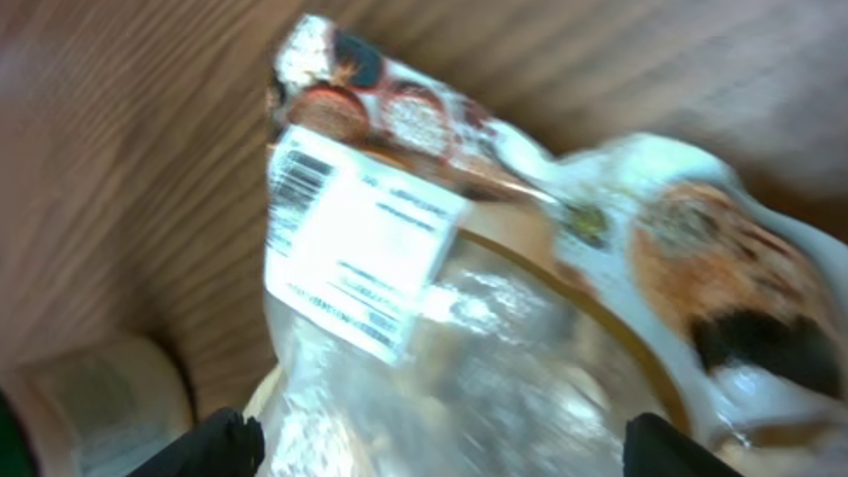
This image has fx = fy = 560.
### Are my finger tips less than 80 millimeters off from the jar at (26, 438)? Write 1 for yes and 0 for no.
0

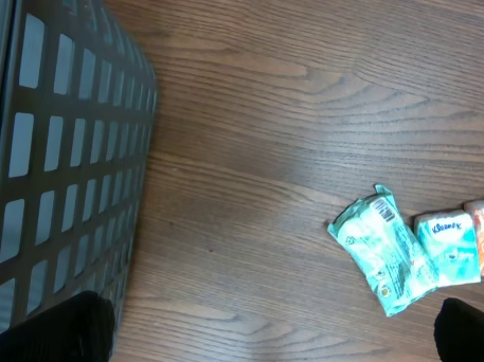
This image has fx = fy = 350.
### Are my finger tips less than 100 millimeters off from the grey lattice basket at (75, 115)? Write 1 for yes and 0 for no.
0

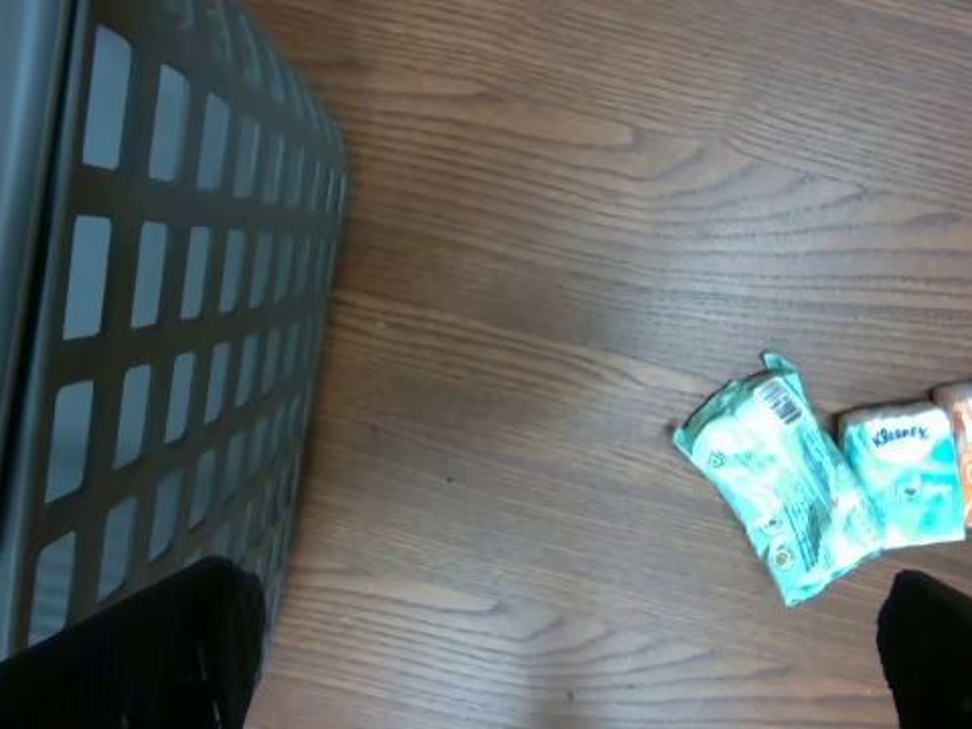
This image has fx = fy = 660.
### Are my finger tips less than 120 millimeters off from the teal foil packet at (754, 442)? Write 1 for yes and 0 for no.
0

